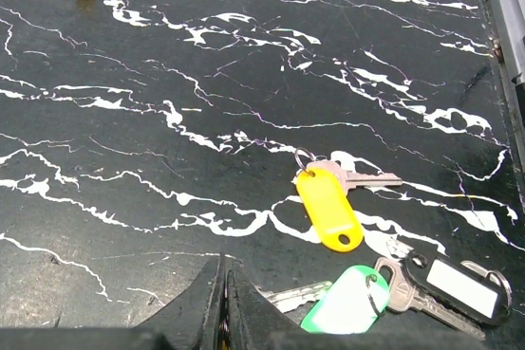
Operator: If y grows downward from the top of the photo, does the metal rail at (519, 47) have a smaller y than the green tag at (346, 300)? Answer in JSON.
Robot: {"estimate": "yes"}
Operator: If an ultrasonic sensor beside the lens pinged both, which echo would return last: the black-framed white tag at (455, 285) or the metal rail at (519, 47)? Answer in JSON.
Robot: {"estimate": "the metal rail"}
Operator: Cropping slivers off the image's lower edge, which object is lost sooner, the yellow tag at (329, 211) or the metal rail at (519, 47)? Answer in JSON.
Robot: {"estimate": "the yellow tag"}
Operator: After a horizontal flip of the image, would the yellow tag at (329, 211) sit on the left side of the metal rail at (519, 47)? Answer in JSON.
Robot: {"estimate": "no"}
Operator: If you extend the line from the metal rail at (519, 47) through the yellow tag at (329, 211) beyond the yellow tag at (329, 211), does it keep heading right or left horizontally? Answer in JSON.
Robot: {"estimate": "left"}
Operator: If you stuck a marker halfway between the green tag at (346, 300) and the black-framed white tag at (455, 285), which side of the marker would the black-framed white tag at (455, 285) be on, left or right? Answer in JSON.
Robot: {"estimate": "right"}
